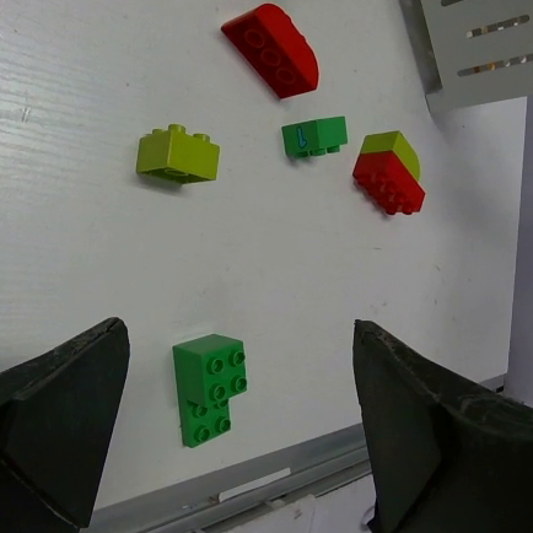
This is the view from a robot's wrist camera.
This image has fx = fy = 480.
Which vertical rule-of-thirds line is the lime brick at pixel (179, 157) nearer to: right or left? -> Left.
Were the photo printed and hung upside down on a wall, which of the small green brick at pixel (209, 362) or the red curved brick at pixel (263, 35) would be seen nearer the ceiling? -> The small green brick.
If the arm must grab whichever item is horizontally nearer the right edge of the image, which does it take, the red curved brick at pixel (263, 35) or the lime brick at pixel (179, 157)? -> The red curved brick.
